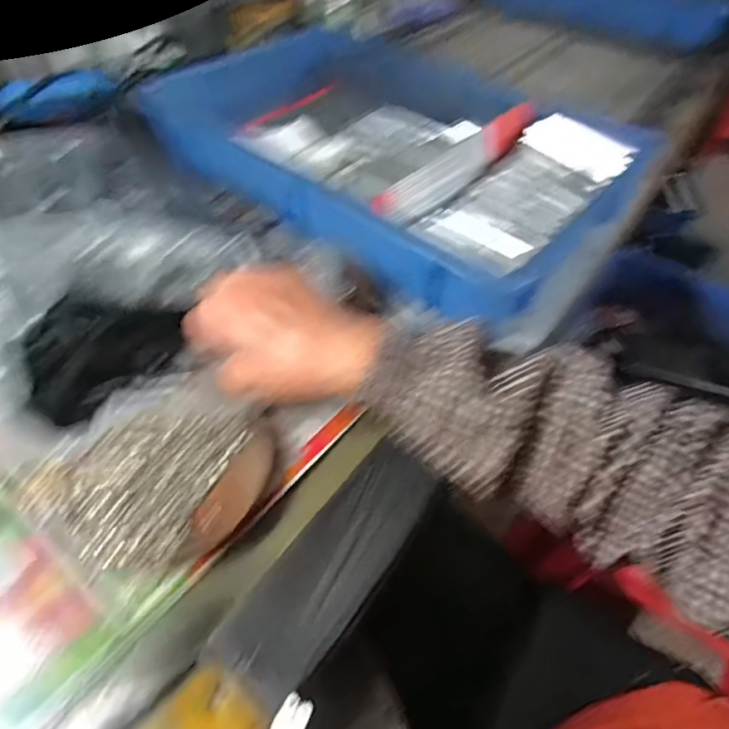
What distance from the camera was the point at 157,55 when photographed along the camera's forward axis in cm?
56.0

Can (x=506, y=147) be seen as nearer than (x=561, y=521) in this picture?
No

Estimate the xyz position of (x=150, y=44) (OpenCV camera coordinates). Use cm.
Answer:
(-23.1, -34.5, 55.2)

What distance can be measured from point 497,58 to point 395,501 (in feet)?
2.51

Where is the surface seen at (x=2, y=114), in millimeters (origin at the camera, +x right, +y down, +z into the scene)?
(-340, -235, 481)

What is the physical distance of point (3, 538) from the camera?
0.29 m

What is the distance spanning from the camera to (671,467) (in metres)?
0.26

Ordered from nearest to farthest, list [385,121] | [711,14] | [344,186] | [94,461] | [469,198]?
[94,461], [469,198], [344,186], [385,121], [711,14]

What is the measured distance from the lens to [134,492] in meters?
0.29

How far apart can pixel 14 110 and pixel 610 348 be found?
652 mm

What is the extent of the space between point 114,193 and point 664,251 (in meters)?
1.59

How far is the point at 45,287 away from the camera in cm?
30.9

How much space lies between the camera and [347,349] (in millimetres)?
278

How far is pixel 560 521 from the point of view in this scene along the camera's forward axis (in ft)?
0.91

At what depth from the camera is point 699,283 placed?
617 mm

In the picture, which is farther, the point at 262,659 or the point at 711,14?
the point at 711,14

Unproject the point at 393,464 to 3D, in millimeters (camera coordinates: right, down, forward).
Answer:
(18, 61, 310)

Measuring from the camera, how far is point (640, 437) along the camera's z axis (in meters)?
0.26

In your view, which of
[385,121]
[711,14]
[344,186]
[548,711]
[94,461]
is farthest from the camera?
[711,14]

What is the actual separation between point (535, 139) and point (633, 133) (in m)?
0.10

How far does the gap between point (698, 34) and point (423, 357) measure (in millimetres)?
1018

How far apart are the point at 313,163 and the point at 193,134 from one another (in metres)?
0.13

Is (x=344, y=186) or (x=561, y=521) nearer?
(x=561, y=521)
